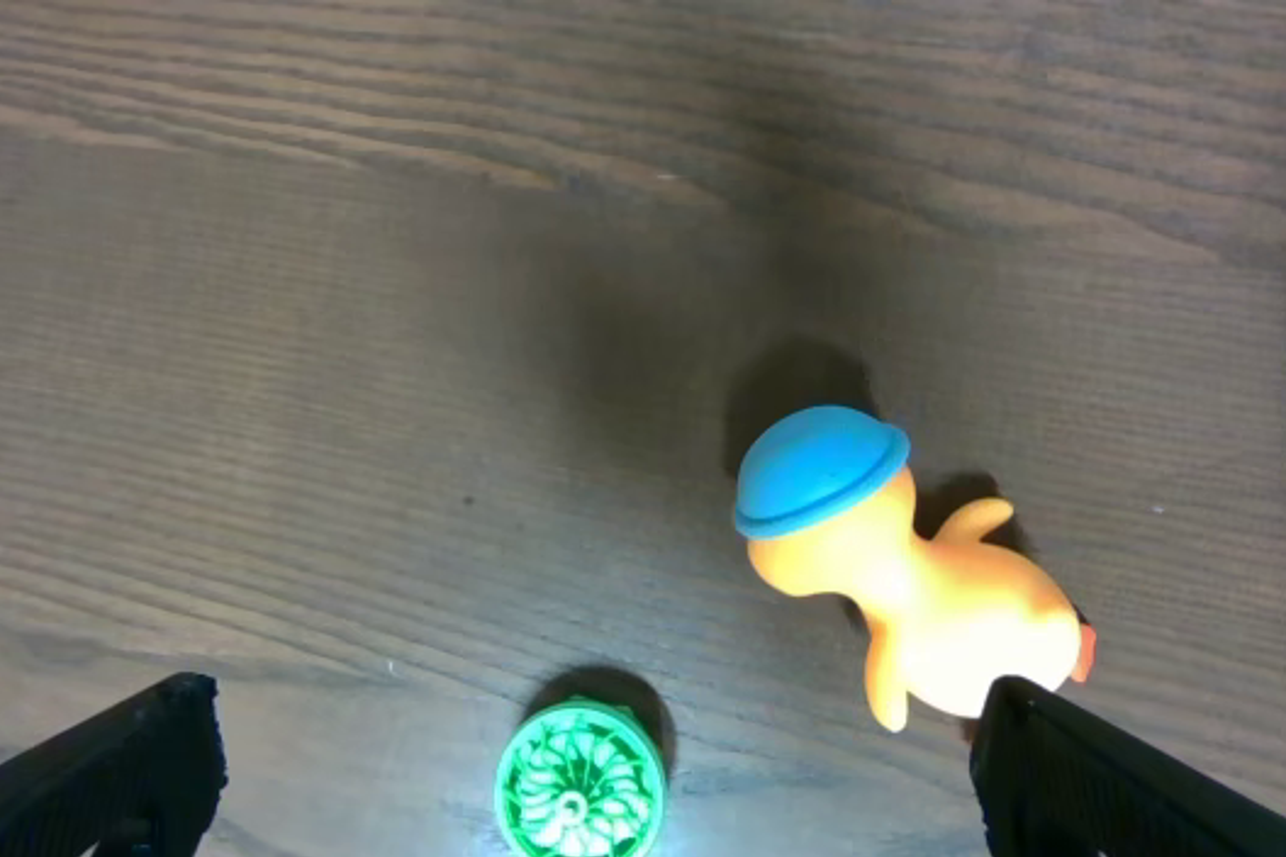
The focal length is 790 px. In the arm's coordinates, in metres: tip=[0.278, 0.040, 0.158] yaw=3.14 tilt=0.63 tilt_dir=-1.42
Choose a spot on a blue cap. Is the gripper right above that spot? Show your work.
Blue cap: pixel (826, 454)
Spot straight below the gripper: (639, 628)
Error right in the image ≈ 0.053 m
Error up in the image ≈ 0.050 m
Image right, in the arm's axes = (cos(yaw), sin(yaw)) = (cos(3.14), sin(3.14)) = (-1.000, 0.002)
Image up, in the arm's axes = (-sin(yaw), cos(yaw)) = (-0.002, -1.000)
Move = error right * image right + error up * image up = 0.053 * (-1.000, 0.002) + 0.050 * (-0.002, -1.000) = (-0.053, -0.050) m
Goal = tip + move = (0.278, 0.040) + (-0.053, -0.050) = (0.225, -0.010) m
Distance to move = sqrt((-0.053)^2 + (-0.050)^2) = 0.073 m
Lined up (within 0.02 m)? 0.073 >= 0.02, so no
